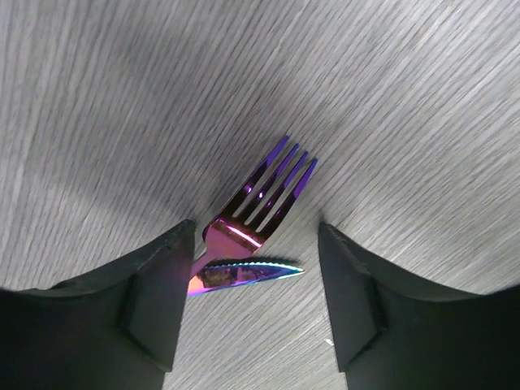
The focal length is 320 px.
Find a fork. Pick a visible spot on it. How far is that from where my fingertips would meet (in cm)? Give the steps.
Where the fingertips would meet: at (255, 233), depth ≈ 14.9 cm
Fork: at (231, 237), depth ≈ 13.8 cm
Forward = object depth − fingertip depth = 13.8 − 14.9 = -1.1 cm
Right of the fingertips ≈ -1.0 cm
Down from the fingertips ≈ 0.1 cm
Total distance = √(forward² + right² + down²) = √((-1.1)² + (-1.0)² + 0.1²) = 1.5 cm
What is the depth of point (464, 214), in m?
0.145
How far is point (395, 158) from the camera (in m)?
0.132
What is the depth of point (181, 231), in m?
0.131
